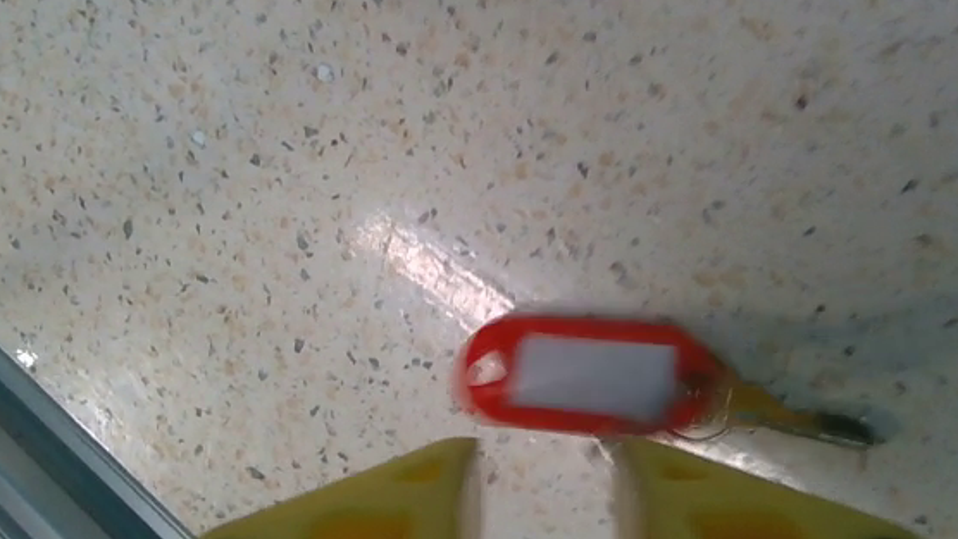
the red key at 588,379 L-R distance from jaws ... 0.008 m to the right
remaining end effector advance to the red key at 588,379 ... 0.031 m
